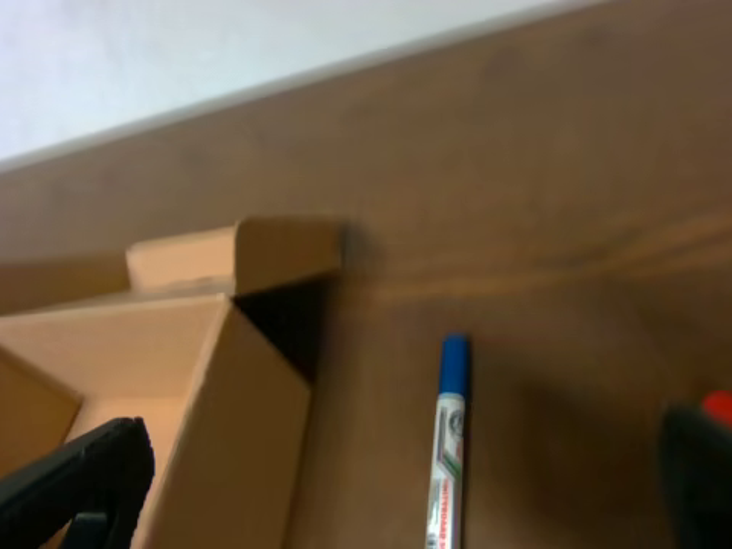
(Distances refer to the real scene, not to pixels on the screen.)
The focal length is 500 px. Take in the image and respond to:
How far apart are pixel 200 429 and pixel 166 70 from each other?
50.1 centimetres

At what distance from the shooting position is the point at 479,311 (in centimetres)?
30.5

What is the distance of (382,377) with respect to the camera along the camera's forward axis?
30.0 cm

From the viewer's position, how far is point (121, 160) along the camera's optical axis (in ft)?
1.981

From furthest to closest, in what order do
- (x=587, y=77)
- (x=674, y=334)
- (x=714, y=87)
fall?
(x=587, y=77) → (x=714, y=87) → (x=674, y=334)

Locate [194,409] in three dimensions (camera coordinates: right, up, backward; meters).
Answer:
(-0.070, -0.055, -0.204)

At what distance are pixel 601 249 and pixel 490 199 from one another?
0.296ft

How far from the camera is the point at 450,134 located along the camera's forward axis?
1.393 feet

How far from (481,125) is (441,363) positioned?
0.762ft

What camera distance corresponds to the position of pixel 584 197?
1.093 feet

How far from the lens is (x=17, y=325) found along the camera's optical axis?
0.291 meters

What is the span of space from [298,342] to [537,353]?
15.6 centimetres

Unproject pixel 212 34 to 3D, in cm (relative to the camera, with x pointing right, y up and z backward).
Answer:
(-16.4, 25.8, -53.3)

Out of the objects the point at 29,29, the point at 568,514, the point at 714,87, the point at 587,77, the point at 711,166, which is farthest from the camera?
the point at 29,29

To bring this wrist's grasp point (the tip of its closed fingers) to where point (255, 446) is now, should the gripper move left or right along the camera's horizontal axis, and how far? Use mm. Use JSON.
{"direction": "left", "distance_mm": 56}

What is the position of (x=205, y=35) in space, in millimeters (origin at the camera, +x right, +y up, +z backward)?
(-173, 257, -536)

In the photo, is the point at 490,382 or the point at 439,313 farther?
the point at 439,313

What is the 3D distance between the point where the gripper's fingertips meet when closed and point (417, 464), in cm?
18.0

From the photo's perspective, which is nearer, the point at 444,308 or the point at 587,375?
the point at 587,375

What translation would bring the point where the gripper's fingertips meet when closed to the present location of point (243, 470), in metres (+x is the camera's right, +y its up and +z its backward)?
(-0.060, -0.056, -0.135)

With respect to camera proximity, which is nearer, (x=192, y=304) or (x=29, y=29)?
(x=192, y=304)

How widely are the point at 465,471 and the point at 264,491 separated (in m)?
0.101

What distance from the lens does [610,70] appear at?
40.7cm

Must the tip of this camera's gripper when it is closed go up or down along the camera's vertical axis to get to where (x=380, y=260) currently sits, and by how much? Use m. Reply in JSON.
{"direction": "up", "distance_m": 0.045}

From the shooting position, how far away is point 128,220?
0.512 m

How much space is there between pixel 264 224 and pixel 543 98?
278 millimetres

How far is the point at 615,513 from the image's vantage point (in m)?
0.216
